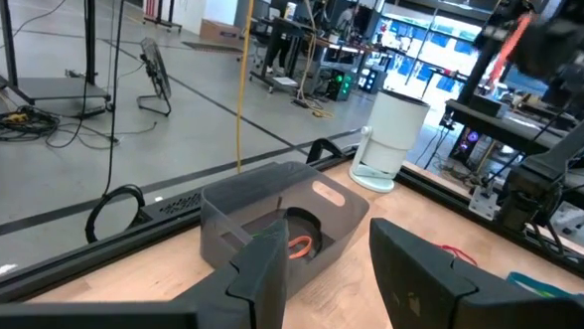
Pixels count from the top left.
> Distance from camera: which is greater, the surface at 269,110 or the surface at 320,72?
It would be the surface at 320,72.
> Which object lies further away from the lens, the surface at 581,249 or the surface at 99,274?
The surface at 581,249 is deeper.
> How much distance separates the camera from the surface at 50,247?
The depth is 4.4 feet.
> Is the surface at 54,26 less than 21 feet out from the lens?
yes
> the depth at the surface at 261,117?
Approximately 11.7 feet.
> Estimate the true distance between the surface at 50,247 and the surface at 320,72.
Looks like 14.2 feet.
